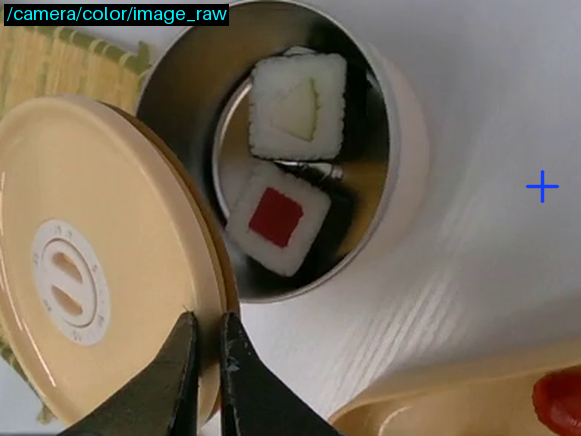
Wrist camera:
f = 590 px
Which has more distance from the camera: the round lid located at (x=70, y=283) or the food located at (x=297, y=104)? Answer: The food.
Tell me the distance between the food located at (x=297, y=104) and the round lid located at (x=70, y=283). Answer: 10.7 cm.
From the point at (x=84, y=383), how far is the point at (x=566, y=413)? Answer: 16.7 cm.
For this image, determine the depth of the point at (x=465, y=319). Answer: 25.2 cm.
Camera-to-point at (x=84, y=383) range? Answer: 18.5 cm.
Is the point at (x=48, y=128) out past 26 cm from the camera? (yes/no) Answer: No.
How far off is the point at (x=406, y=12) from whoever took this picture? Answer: 25.9 cm.
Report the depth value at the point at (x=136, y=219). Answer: 14.9 cm.
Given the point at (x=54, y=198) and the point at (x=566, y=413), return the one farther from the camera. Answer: The point at (x=566, y=413).
